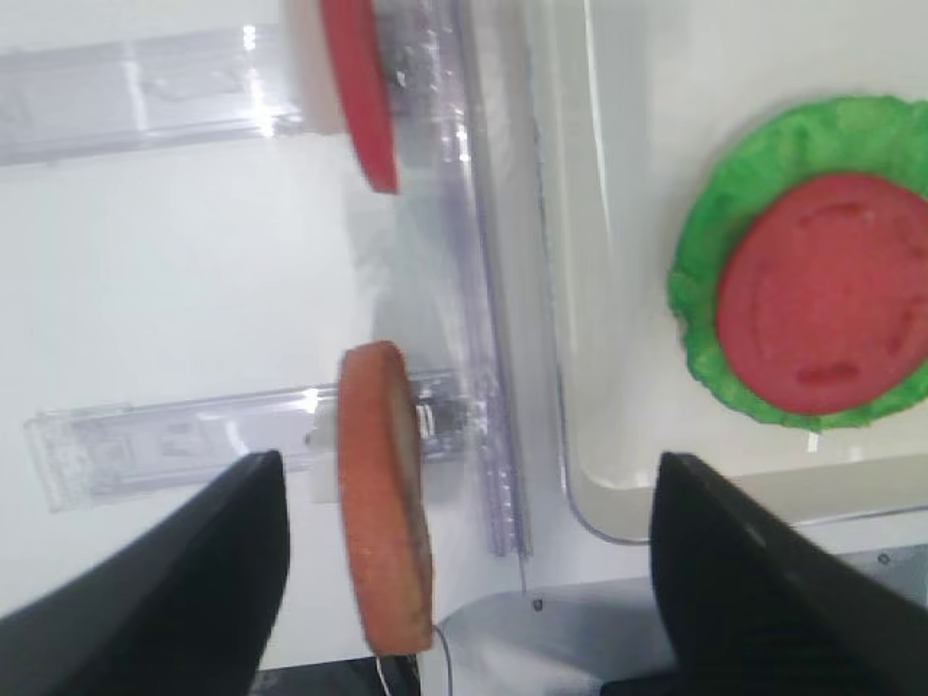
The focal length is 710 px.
Query: How far is the tomato slice at <822, 290> in front of your fingers, counting only the gripper's forward direction?
1: 5.8cm
2: 18.9cm
3: 8.6cm
4: 12.8cm
Result: 4: 12.8cm
Query: How far should the hand move laterally to line up with the tomato slice at <822, 290>?
1: 12.3cm right
2: 12.3cm left
Result: 1: 12.3cm right
